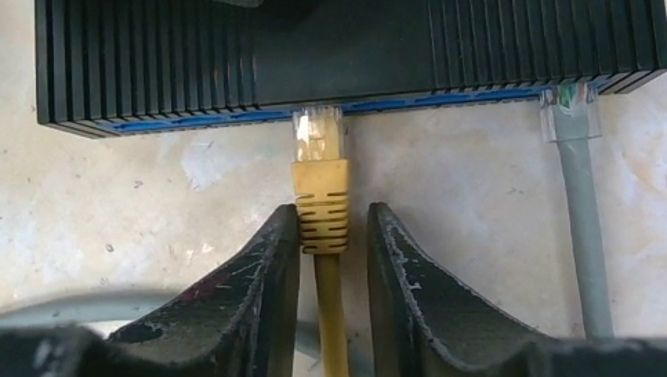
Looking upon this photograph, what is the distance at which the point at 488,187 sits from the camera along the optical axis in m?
0.150

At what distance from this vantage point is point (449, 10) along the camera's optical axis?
0.126 m

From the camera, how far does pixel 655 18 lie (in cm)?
11.9

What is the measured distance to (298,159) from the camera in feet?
0.451

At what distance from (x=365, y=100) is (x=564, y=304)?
0.235ft

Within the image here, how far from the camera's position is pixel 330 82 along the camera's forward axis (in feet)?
0.421

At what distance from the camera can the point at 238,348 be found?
6.9 cm

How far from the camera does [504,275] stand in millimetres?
150

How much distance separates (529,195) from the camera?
5.88 inches

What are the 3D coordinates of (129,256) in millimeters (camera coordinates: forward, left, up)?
(160, 53, -17)

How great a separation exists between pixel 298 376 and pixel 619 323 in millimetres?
80

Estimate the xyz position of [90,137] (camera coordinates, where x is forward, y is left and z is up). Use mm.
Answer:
(157, 64, 14)

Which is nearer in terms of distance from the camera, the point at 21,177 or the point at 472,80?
the point at 472,80

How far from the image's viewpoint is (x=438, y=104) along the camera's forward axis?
0.145m

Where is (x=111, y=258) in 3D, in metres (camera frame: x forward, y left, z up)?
(0.161, 0.058, -0.018)

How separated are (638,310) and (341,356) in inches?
2.88

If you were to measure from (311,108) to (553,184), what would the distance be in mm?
64

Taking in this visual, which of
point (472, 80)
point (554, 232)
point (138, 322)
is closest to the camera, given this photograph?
point (138, 322)

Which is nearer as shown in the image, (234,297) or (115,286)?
(234,297)

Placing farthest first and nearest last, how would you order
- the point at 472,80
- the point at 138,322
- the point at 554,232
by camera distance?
the point at 554,232 → the point at 472,80 → the point at 138,322

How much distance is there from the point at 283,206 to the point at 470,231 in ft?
0.154

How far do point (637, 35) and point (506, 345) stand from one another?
0.272ft

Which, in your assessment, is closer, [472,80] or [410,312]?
[410,312]
